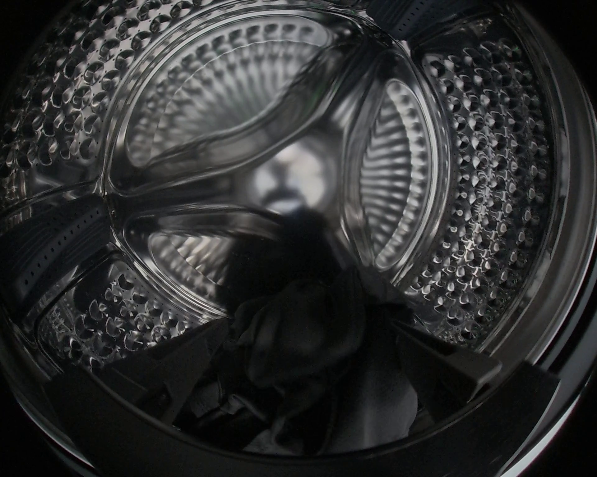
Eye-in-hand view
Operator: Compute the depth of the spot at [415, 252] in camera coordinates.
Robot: 9.7 inches
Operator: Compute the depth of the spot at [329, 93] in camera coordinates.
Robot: 4.9 inches
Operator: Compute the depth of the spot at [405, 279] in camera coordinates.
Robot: 10.2 inches
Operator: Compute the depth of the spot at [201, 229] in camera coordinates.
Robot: 6.7 inches
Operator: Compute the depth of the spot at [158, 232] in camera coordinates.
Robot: 6.5 inches
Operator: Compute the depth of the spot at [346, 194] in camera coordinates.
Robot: 6.5 inches
